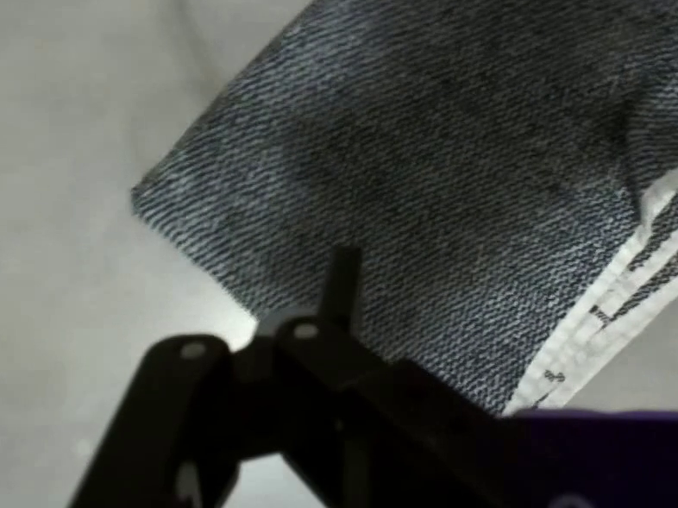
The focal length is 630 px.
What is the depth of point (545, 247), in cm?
29.6
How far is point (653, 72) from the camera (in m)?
0.27
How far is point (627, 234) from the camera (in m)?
0.30
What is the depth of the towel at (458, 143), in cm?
29.9
